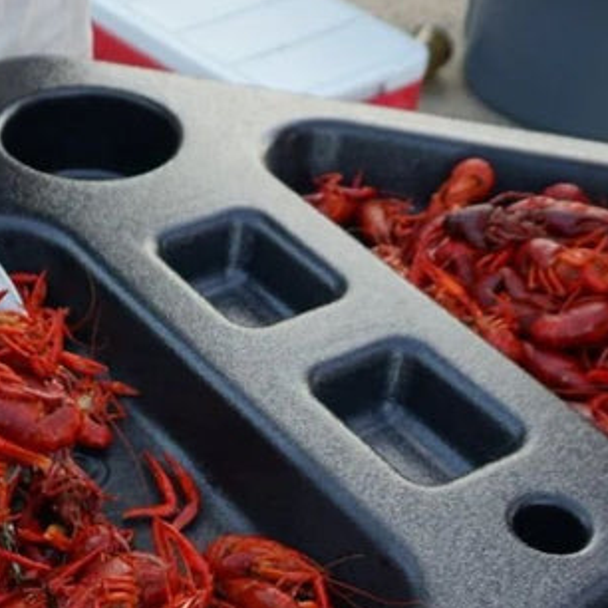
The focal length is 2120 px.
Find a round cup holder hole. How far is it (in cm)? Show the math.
Location: (90, 134)
Endpoints: (0, 132), (181, 138)
Apparent size = √((181 − 0)² + (138 − 132)²) = 181 px
Actual size ≈ 10.5 cm
Distance from the camera = focal length × actual size ÷ apparent size = 2120 × 10.5 ÷ 181 = 123.0 cm
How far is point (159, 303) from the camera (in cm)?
107.3
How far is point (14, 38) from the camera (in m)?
1.343
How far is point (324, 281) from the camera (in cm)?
110.5
